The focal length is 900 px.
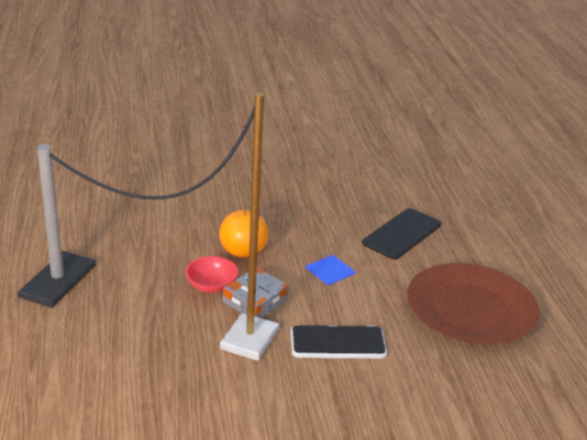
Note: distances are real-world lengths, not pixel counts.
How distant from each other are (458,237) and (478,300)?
0.19 meters

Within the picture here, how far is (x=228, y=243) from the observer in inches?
59.84

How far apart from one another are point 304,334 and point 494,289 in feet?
1.15

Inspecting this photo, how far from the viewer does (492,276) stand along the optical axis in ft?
5.01

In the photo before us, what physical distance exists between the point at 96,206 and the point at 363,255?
50.3 centimetres

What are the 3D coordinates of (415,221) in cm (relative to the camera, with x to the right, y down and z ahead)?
(22.5, 0.3, 167.1)

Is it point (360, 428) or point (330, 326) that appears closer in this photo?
point (360, 428)

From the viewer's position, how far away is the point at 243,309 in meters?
1.42

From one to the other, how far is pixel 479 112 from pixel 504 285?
700 millimetres

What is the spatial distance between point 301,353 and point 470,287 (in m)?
0.34

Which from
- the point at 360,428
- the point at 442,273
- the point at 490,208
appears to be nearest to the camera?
the point at 360,428

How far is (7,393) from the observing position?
4.097 ft

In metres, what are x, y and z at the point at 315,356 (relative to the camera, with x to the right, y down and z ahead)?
(0.032, 0.203, 1.345)

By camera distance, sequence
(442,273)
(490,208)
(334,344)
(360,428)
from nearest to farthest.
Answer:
(360,428)
(334,344)
(442,273)
(490,208)

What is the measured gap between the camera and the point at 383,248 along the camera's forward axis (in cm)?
158.9

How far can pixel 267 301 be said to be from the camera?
141.5cm

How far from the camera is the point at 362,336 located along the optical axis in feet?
4.54

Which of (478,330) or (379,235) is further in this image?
(379,235)

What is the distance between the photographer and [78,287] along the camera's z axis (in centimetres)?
146.0

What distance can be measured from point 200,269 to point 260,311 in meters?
0.15

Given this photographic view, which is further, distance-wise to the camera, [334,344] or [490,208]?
[490,208]

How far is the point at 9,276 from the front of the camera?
1.47m

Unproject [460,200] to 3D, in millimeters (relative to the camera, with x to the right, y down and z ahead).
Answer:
(327, -39, 1761)
